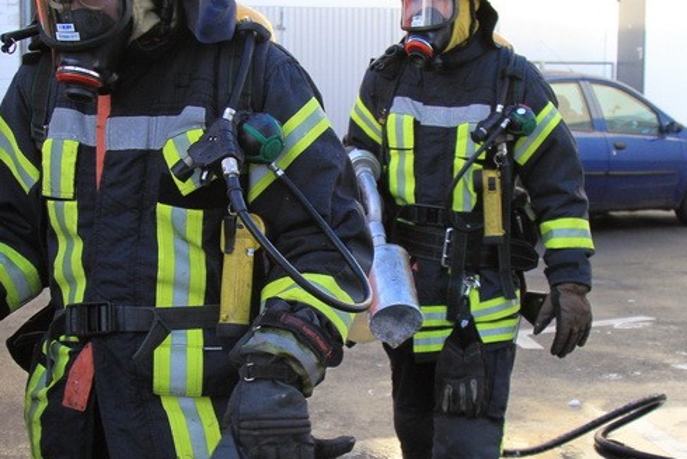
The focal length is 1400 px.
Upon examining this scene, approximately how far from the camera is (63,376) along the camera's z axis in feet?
8.76

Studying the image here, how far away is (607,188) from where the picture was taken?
13508 millimetres

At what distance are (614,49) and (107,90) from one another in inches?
785

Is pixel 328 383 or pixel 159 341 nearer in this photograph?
pixel 159 341

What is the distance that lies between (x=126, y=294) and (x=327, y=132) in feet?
1.64

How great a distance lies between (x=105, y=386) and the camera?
8.54 feet

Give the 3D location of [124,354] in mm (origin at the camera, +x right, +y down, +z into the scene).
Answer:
(-412, 234, 2608)

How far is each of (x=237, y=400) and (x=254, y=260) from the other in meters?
0.33

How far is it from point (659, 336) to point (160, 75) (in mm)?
6626

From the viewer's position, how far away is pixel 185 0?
271cm

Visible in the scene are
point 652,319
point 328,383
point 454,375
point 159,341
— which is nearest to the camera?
point 159,341

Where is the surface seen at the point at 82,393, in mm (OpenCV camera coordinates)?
(-494, 310, 2624)

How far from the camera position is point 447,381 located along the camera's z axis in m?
4.09

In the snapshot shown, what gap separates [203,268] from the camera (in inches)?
105

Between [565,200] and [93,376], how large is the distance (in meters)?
2.03

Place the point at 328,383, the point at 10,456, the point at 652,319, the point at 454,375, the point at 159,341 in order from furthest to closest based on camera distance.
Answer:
the point at 652,319
the point at 328,383
the point at 10,456
the point at 454,375
the point at 159,341

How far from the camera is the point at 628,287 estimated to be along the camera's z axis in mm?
10729

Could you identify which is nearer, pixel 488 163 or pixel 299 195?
pixel 299 195

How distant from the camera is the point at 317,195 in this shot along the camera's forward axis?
8.77 feet

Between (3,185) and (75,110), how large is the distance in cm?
26

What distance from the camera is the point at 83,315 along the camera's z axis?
104 inches

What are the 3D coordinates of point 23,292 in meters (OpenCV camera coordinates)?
(-0.66, 0.13, 2.88)

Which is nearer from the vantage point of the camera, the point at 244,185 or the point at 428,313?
the point at 244,185
